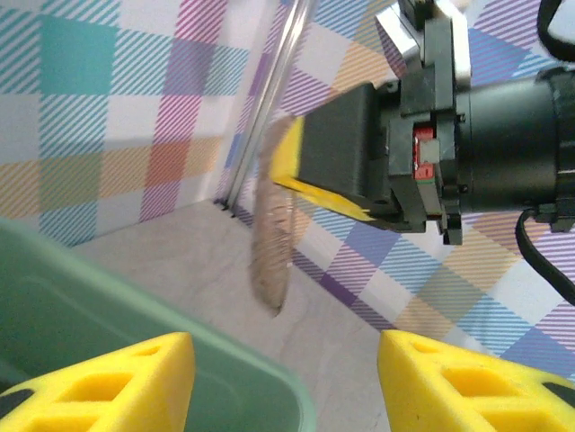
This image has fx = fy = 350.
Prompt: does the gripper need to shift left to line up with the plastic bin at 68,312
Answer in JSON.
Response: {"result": true}

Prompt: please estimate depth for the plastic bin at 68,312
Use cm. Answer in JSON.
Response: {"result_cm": 33.7}

